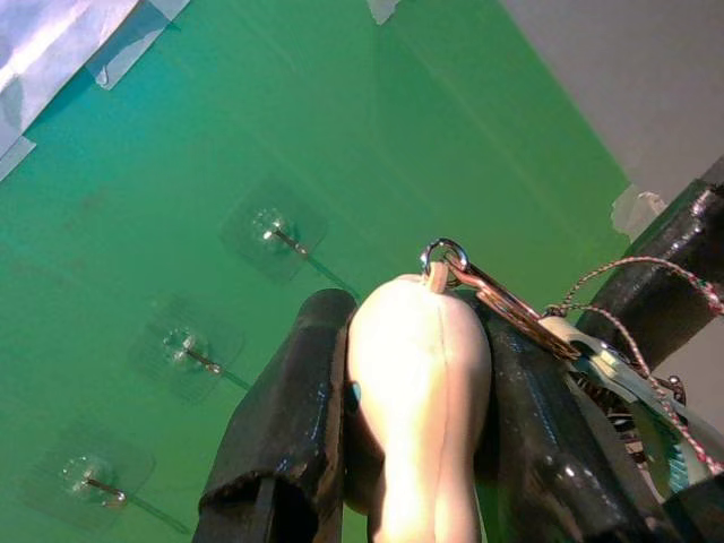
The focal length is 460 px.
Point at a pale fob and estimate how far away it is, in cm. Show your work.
Location: (419, 351)
Edges: (359, 402), (487, 402)
Span in pixels = 487 − 359 = 128 px
True span ≈ 1.9 cm
Distance = focal length × true span ÷ span in pixels = 460 × 1.9 ÷ 128 = 6.8 cm
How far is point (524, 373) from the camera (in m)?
0.066
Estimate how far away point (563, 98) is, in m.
0.391
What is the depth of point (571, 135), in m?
0.397
